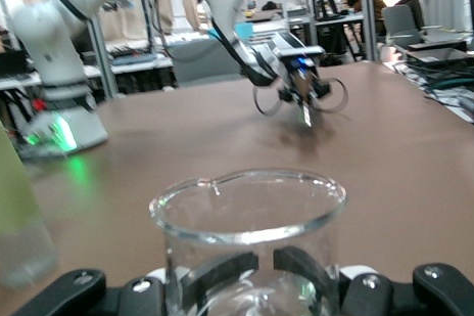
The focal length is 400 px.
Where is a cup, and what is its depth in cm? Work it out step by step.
Location: (252, 272)
Opposite edges: (167, 256), (335, 256)
Apparent size = 335 − 167 = 168 px
Physical size ≈ 4.7 cm
Depth = focal length × physical size / apparent size = 400 × 4.7 / 168 = 11.2 cm
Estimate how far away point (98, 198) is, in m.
0.772
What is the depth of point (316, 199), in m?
0.132
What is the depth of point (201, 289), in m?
0.103
